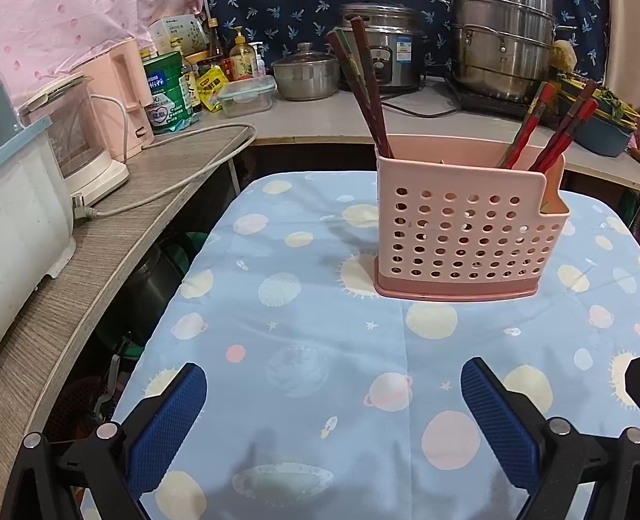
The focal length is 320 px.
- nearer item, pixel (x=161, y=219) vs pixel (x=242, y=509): pixel (x=242, y=509)
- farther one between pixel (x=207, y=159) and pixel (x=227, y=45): pixel (x=227, y=45)
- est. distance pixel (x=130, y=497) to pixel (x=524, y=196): 280 millimetres
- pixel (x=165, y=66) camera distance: 569 millimetres
